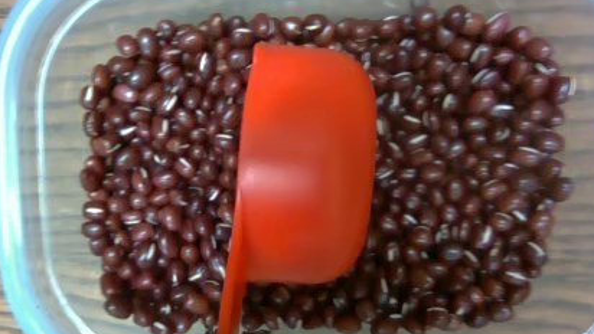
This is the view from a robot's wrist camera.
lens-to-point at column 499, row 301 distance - 5.4 inches
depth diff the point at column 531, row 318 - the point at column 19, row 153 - 3.1 inches
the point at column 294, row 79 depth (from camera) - 4.1 inches
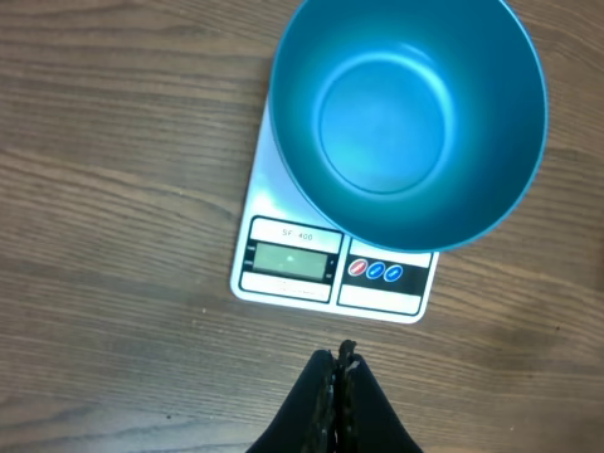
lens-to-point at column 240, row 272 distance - 11.7 inches
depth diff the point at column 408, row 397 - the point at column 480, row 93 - 2.3 inches
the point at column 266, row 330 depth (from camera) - 12.5 inches
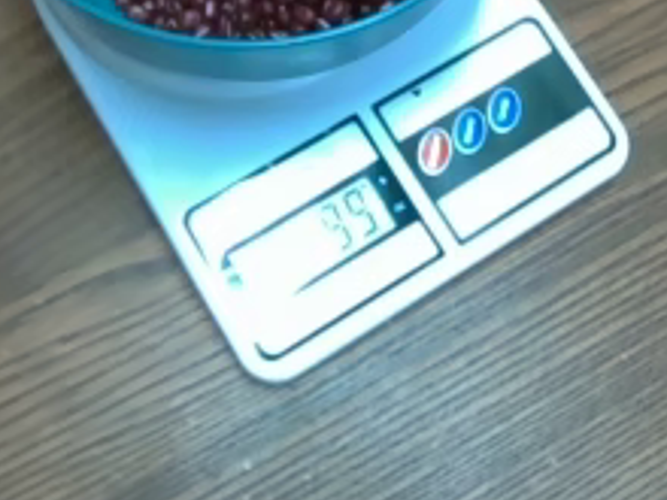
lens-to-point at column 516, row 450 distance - 12.8 inches
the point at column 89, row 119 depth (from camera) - 13.9 inches
